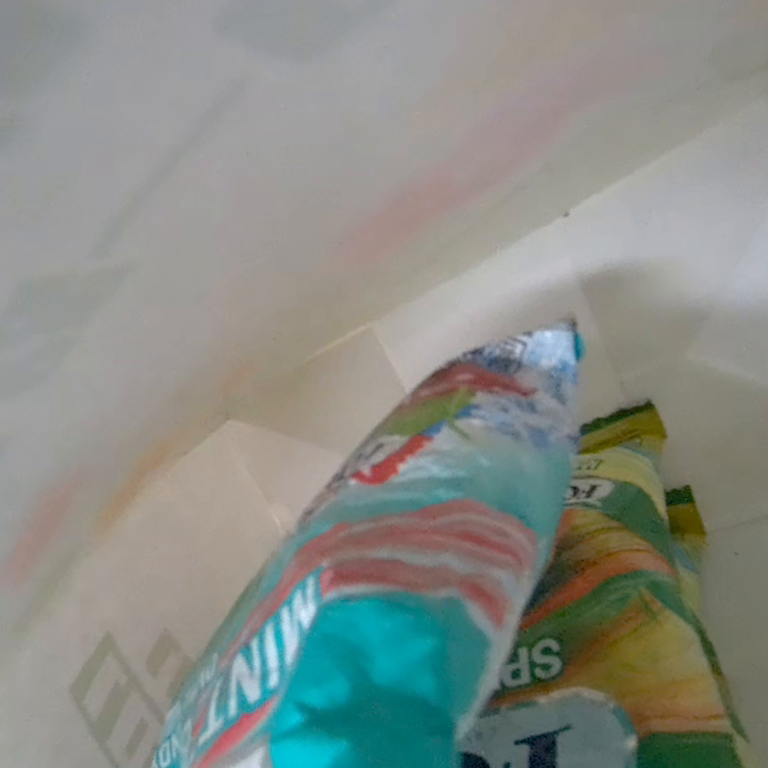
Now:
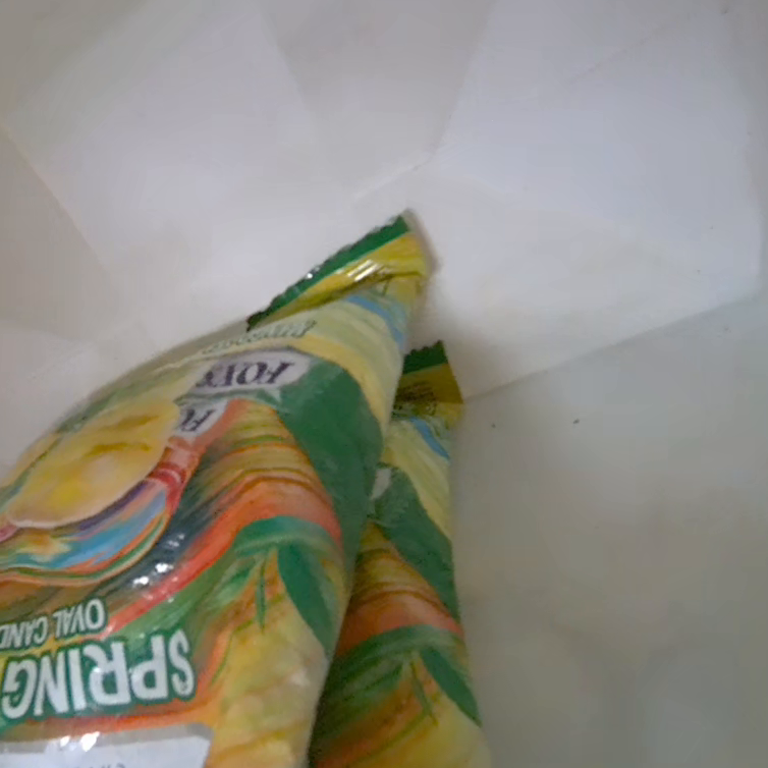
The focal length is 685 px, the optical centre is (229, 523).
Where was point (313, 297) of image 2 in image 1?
[586, 440]
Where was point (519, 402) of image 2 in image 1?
[752, 531]
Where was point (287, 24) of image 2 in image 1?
[596, 271]
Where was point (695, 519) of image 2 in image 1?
out of view
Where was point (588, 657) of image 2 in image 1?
out of view
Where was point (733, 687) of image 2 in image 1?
out of view
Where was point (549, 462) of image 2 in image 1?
out of view
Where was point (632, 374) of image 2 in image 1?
out of view
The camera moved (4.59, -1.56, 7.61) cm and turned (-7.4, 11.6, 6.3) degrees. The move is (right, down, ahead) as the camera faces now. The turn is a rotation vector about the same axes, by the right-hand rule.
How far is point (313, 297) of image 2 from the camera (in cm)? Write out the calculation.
In image 1: (586, 440)
Lens distortion: small, but non-square pixels can throw off triangulation
Depth by eye ≈ 16.5 cm
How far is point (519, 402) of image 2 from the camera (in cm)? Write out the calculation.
In image 1: (752, 531)
Lens distortion: small, but non-square pixels can throw off triangulation
Depth by eye ≈ 16.5 cm
